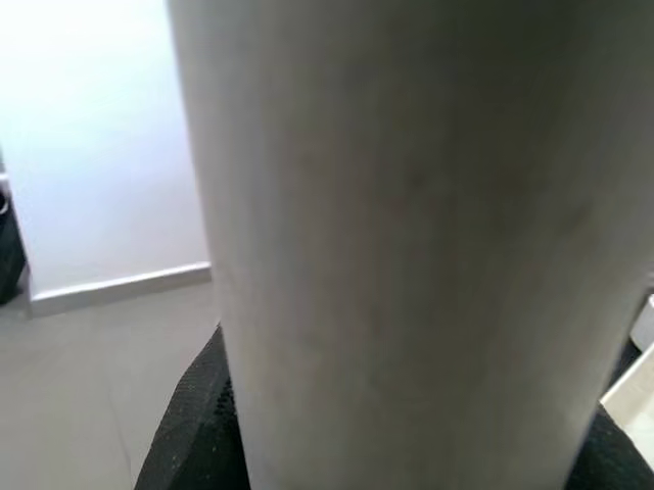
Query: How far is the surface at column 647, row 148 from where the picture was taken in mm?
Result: roughly 44 mm
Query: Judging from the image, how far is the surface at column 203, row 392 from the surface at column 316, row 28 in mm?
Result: roughly 57 mm
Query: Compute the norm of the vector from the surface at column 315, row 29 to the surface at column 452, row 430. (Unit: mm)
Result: roughly 52 mm
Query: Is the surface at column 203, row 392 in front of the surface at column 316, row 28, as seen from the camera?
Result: no
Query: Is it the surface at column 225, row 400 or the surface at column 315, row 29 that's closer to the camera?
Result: the surface at column 315, row 29
